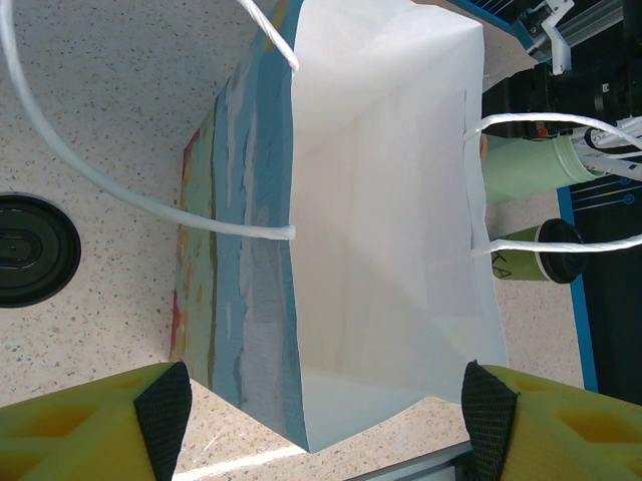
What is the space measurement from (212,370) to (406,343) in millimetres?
119

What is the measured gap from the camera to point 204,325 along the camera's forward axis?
0.828 ft

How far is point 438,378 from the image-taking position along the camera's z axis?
0.214 metres

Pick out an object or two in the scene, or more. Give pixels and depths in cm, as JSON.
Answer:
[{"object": "open paper bag", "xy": [391, 199], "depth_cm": 26.9}]

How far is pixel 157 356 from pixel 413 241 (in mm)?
253

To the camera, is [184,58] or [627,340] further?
[627,340]

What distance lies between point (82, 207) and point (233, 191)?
209 mm

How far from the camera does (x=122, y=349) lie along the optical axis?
1.108 ft

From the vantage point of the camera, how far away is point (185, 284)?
32.1 centimetres

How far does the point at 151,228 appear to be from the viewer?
36.6cm

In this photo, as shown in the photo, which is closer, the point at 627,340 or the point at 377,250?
the point at 377,250

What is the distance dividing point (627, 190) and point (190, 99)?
771 mm

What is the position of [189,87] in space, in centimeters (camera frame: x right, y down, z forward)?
(-13.8, -15.9, 40.6)

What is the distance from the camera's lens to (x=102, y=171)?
35.2 centimetres

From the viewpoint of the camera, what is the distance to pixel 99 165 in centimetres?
35.1

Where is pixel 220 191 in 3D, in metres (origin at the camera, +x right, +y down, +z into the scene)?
(-0.060, -0.029, 0.233)

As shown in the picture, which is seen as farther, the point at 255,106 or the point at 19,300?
the point at 19,300

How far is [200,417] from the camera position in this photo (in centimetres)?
36.1
